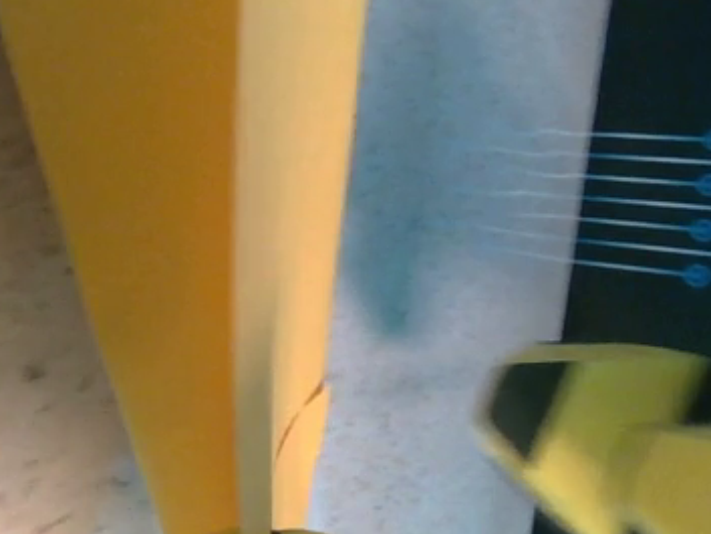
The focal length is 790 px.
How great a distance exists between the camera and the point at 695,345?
2.182 feet

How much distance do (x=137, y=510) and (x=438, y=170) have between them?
0.184 m

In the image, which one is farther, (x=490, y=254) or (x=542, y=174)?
(x=542, y=174)

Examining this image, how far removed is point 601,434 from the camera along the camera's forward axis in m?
0.205

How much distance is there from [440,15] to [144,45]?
0.189 meters

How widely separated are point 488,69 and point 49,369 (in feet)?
0.867

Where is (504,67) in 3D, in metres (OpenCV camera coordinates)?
(0.066, -0.090, 0.367)

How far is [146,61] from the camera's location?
104 mm

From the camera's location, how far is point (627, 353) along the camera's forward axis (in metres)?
0.213

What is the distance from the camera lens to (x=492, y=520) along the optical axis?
1.594 ft

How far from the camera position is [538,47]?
430mm

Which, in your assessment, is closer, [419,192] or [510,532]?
[419,192]

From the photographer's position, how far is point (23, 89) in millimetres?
103

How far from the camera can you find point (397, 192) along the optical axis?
10.19 inches

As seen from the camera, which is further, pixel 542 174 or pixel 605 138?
pixel 605 138

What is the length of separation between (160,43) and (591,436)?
150 mm

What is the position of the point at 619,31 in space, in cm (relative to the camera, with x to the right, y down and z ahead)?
(21.1, -19.0, 66.4)

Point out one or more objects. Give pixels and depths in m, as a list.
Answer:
- paper [180, 162]: 0.109 m
